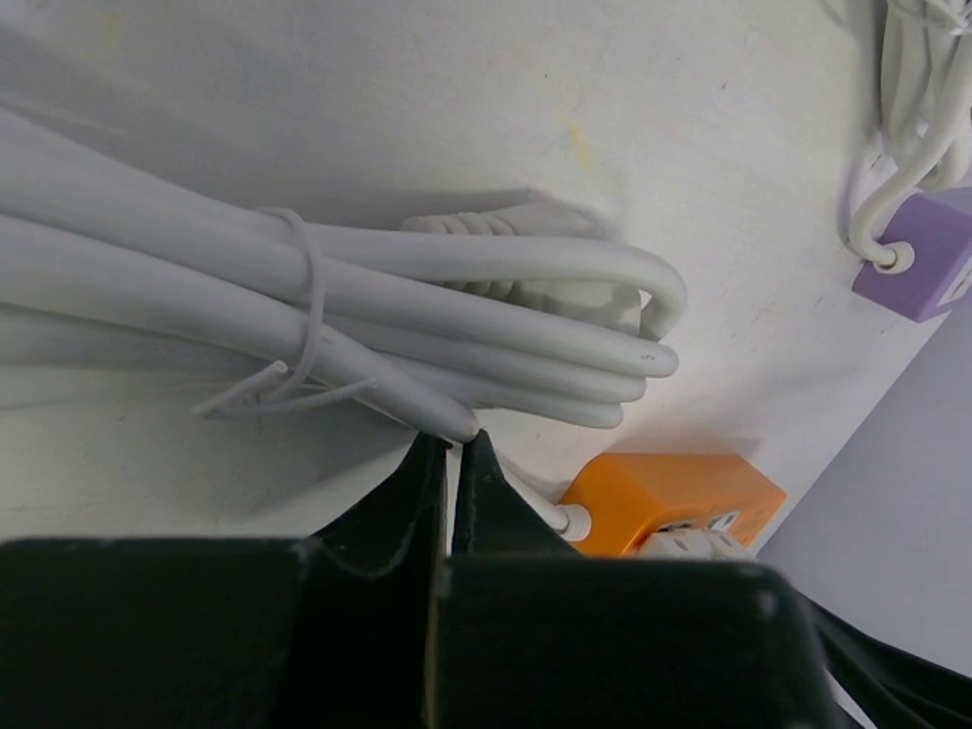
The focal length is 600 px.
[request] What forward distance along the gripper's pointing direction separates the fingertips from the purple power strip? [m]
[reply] Close to 0.125 m.
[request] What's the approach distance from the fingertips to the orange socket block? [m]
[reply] Approximately 0.019 m.
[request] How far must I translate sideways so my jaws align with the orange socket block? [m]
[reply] Probably 0.059 m to the right.
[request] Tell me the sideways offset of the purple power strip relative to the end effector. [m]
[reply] 0.192 m to the right, roughly.
